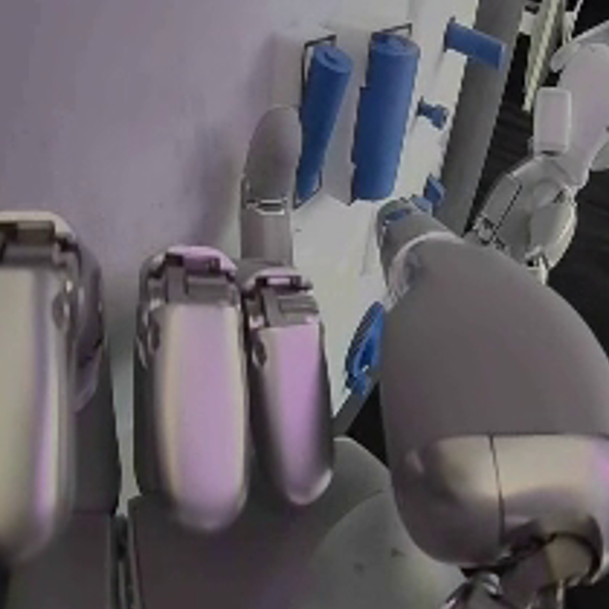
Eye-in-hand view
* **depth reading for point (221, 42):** 10.4cm
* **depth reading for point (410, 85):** 14.7cm
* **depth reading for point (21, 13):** 5.9cm
